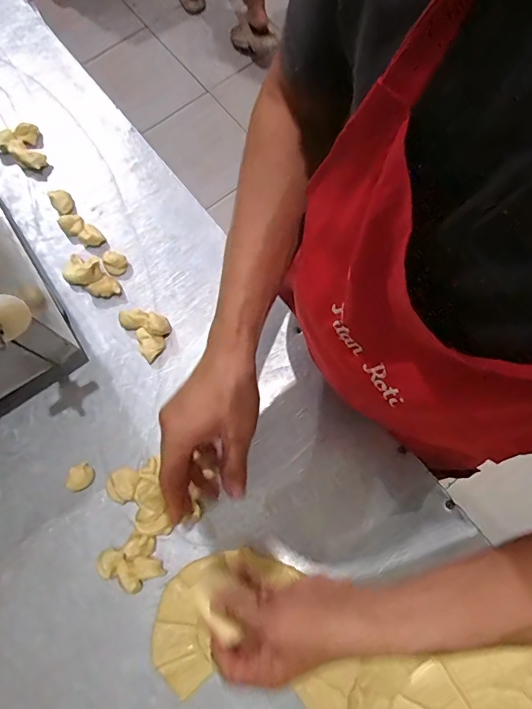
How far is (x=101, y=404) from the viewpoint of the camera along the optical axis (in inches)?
22.79

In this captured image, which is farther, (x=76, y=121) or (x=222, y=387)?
(x=76, y=121)

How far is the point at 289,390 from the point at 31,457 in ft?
1.090

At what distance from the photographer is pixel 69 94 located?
0.696 meters

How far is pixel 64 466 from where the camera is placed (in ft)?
1.852

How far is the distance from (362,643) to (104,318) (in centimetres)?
46.6

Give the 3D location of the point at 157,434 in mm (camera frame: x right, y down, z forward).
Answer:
(-136, 99, 569)

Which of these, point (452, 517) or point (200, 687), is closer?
point (200, 687)

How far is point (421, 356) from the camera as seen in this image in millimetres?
302

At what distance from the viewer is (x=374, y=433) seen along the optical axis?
0.576m

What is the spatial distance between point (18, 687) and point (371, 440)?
1.585ft

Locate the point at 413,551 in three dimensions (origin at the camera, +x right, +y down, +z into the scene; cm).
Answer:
(17.2, 23.0, 53.3)

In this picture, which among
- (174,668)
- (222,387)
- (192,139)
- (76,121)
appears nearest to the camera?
(222,387)

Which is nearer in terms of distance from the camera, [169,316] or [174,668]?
[174,668]

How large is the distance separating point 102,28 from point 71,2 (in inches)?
5.84

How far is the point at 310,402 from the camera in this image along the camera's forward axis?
57.8 centimetres

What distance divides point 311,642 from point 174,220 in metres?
0.525

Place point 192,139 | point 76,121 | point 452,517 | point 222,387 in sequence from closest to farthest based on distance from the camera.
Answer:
point 222,387
point 452,517
point 76,121
point 192,139

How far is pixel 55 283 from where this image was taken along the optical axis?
60.7 centimetres

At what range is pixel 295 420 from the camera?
22.52 inches

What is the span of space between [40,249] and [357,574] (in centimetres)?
59.0

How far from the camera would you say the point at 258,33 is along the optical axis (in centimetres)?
167.5

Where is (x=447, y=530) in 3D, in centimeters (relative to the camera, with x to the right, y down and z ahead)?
(21.4, 20.8, 53.9)
